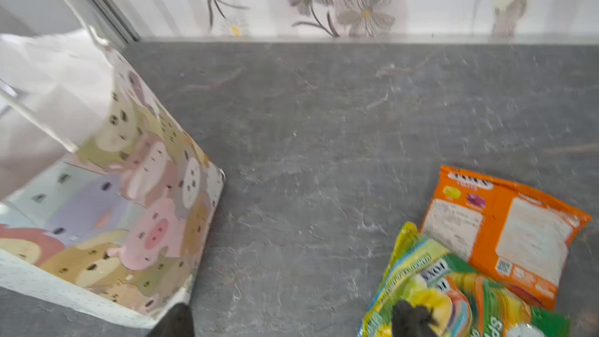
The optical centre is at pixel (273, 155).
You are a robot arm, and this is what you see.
Q1. Please determine the vector pointing from the gripper's fingertips to the orange packet, with components in inches along the camera axes (x right, y down, z forward).
A1. (8.5, 0.9, 7.8)

